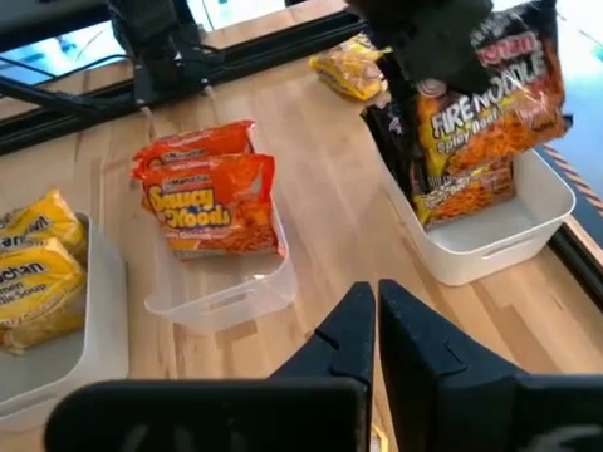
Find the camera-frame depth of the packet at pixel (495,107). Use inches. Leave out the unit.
12.2
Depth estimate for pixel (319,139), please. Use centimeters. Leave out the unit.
57.5
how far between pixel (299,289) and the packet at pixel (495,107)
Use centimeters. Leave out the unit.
26.3
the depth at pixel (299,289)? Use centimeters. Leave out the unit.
44.6
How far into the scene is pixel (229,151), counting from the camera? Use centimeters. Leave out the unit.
44.7
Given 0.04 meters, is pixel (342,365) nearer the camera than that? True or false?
false
